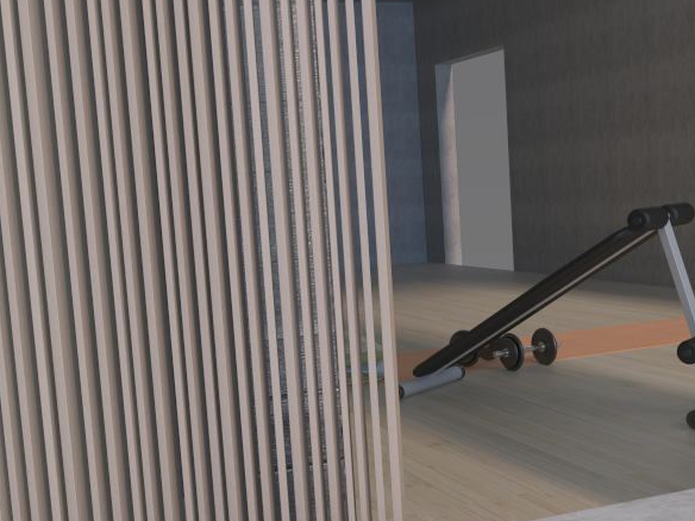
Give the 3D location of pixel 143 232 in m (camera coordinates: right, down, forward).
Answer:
(-0.32, -0.04, 1.67)

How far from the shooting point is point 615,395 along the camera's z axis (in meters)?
4.15

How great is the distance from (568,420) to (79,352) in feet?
8.19

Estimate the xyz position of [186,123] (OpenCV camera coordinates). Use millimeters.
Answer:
(-256, -217, 1686)

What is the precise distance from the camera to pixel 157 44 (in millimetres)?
1695

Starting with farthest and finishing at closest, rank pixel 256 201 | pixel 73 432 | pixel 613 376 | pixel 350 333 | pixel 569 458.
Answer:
pixel 613 376
pixel 569 458
pixel 256 201
pixel 350 333
pixel 73 432

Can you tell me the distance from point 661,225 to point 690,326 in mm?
376

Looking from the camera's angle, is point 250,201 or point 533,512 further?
point 533,512

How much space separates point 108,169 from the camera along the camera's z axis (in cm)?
164

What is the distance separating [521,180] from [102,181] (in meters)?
8.10

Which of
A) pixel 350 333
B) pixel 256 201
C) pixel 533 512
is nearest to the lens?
pixel 350 333

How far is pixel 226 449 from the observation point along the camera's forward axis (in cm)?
173

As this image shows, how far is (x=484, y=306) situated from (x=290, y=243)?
5.59m

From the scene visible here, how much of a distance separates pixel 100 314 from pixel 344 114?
53 cm

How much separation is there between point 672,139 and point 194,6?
6.39 metres

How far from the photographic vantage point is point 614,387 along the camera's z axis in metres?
4.31

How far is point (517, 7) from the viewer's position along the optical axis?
937cm

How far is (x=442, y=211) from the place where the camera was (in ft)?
36.4

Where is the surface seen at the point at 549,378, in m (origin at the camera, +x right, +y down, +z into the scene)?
(0.88, 0.52, 4.57)

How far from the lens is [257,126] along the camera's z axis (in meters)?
1.72

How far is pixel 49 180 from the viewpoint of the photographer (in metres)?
1.62

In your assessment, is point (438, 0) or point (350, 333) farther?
point (438, 0)

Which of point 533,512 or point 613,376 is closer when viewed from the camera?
point 533,512
